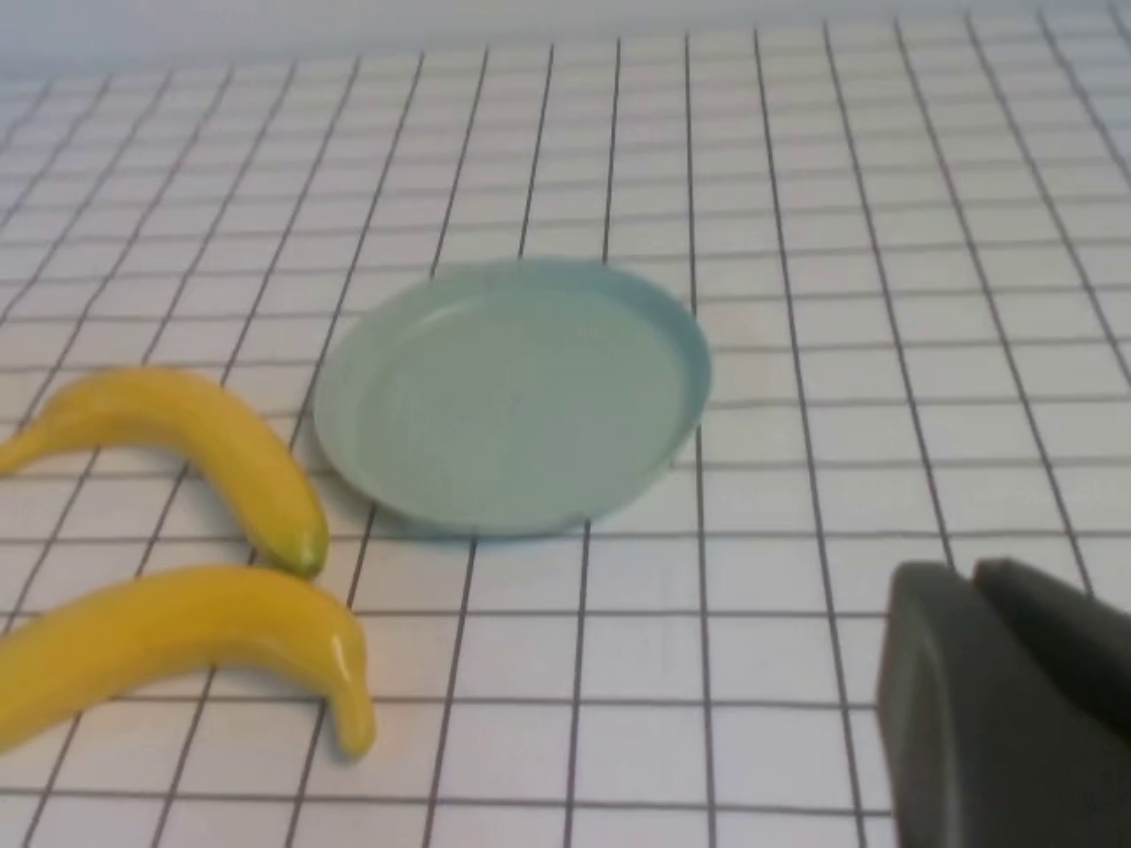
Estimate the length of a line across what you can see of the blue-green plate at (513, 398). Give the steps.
Actual span ≈ 17.8 cm
Edge pixels: (317, 397), (707, 397)
Apparent span = 707 − 317 = 390 px
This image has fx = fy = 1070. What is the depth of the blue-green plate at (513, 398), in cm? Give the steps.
Distance = focal length × actual span ÷ apparent span = 1070 × 17.8 ÷ 390 = 48.8 cm
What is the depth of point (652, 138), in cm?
64.6
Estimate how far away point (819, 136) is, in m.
0.63
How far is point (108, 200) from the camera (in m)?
0.66
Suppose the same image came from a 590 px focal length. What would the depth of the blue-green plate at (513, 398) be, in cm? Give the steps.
Distance = focal length × actual span ÷ apparent span = 590 × 17.8 ÷ 390 = 26.9 cm
